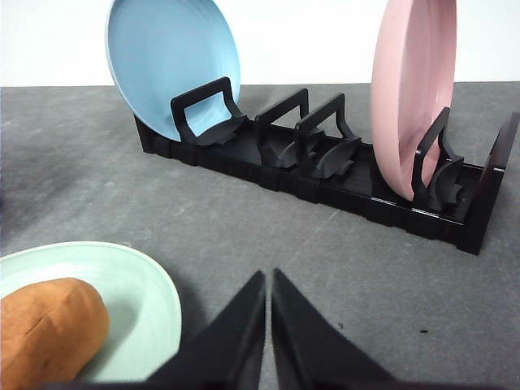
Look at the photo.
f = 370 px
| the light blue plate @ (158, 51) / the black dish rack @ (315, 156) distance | 23 cm. |
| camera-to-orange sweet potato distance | 20 cm. |
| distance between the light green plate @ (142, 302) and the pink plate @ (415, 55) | 31 cm. |
